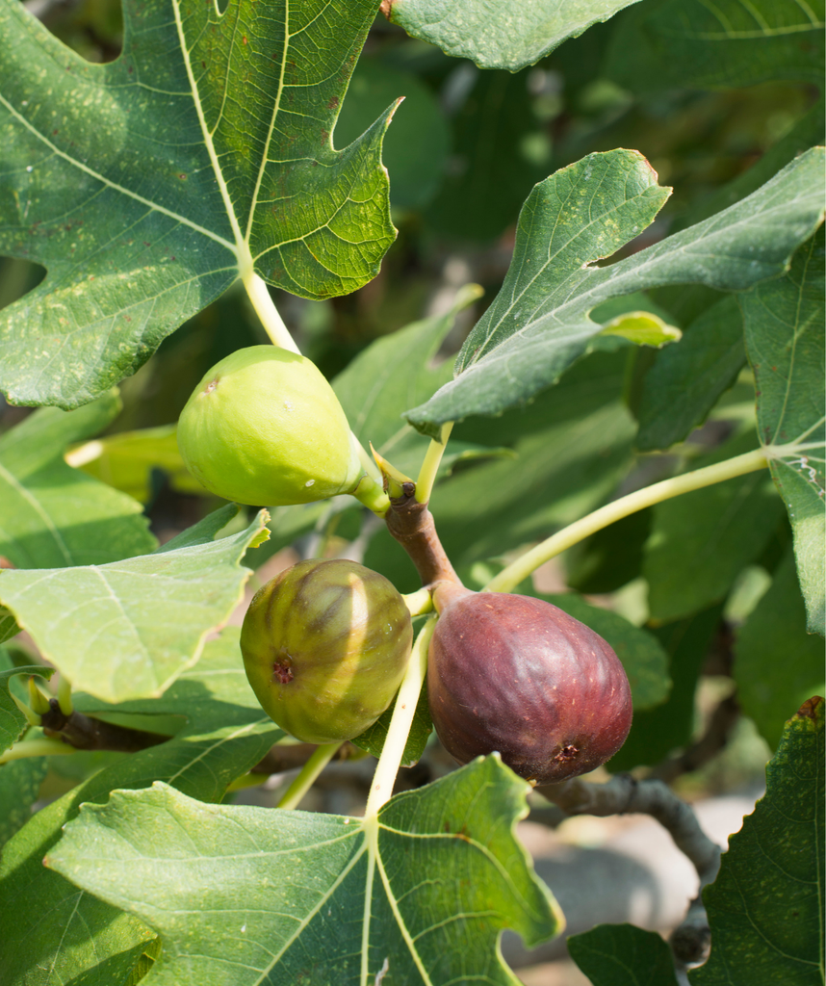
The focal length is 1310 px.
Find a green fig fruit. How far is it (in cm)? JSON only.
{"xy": [269, 431], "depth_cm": 29.1}
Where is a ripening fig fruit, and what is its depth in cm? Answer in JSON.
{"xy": [525, 686], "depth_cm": 29.6}
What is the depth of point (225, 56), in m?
0.340
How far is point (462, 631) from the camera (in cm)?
30.7
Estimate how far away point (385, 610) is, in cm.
31.0
